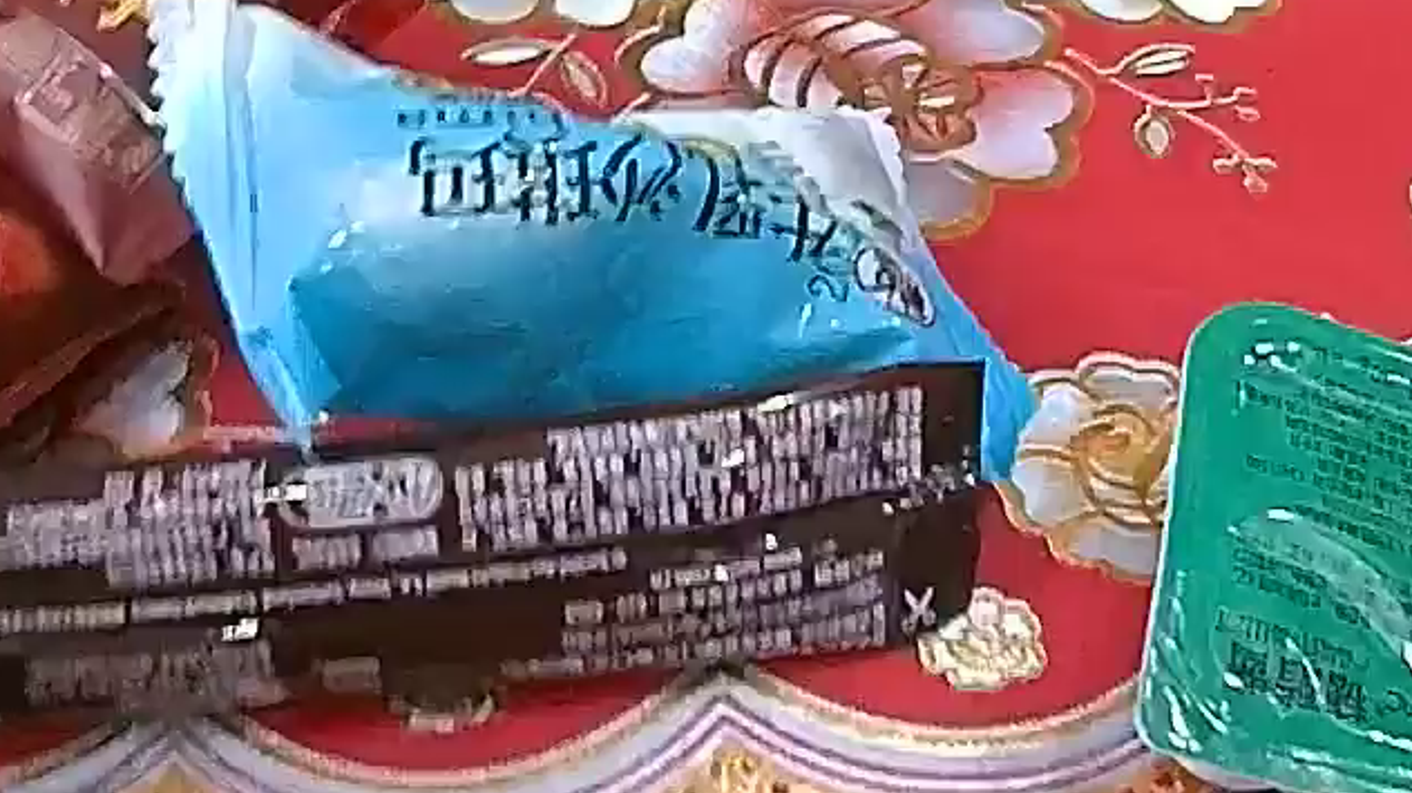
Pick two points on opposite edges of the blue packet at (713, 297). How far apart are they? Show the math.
Actual size ~ 7.5 cm
Opposite edges: (186, 199), (998, 351)
Size in the image = sqrt((998 - 186)**2 + (351 - 199)**2) = 826 px
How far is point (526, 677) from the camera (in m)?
0.120
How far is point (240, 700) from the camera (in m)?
0.117
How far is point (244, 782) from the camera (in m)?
0.118
